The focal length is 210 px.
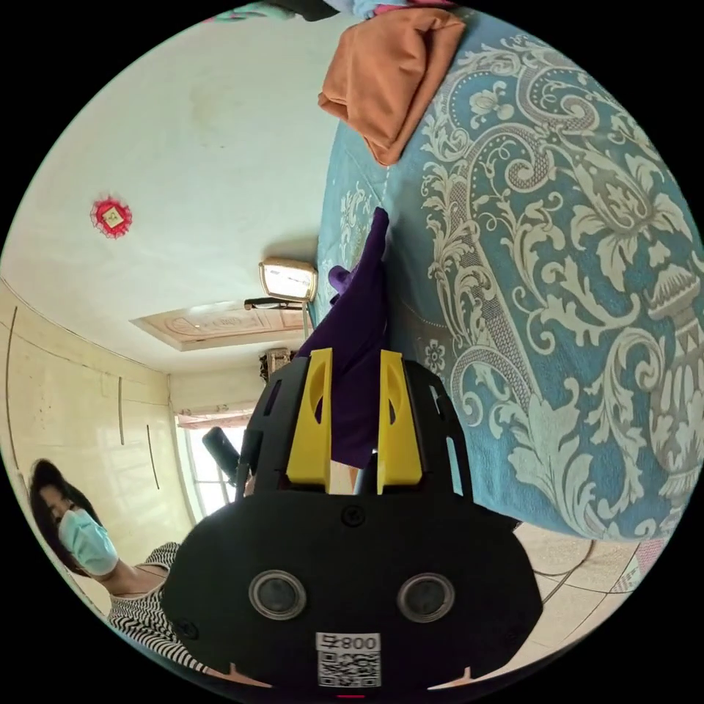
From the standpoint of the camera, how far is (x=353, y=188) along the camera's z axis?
0.458 meters

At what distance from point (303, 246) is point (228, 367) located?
3.180 meters

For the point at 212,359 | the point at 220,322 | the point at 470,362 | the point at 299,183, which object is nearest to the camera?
the point at 470,362

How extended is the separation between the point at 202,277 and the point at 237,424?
2.949 metres

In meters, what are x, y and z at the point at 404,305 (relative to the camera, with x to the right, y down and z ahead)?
(0.075, -0.080, 0.306)

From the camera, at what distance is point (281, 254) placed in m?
1.192

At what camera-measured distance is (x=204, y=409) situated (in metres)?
3.202

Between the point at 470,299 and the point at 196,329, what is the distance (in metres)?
2.830

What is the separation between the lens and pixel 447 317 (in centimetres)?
21.6

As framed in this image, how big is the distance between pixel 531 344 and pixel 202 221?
133.7 centimetres

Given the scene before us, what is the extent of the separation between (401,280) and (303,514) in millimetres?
317

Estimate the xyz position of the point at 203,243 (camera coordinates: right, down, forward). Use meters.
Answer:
(-0.895, -0.668, 0.907)

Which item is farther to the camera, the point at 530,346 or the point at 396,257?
the point at 396,257

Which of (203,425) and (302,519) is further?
(203,425)

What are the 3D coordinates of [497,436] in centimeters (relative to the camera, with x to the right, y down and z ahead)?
(12.5, 7.0, 14.8)

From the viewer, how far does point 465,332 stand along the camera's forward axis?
0.189m

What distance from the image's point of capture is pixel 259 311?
2025 millimetres

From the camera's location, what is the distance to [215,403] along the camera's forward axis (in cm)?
327.3

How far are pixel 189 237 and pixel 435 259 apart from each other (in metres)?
1.333

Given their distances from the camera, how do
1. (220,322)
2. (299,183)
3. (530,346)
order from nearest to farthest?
(530,346), (299,183), (220,322)

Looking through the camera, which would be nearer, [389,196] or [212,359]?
[389,196]

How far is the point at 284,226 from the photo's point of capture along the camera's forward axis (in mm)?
968

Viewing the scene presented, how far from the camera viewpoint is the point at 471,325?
17.9cm
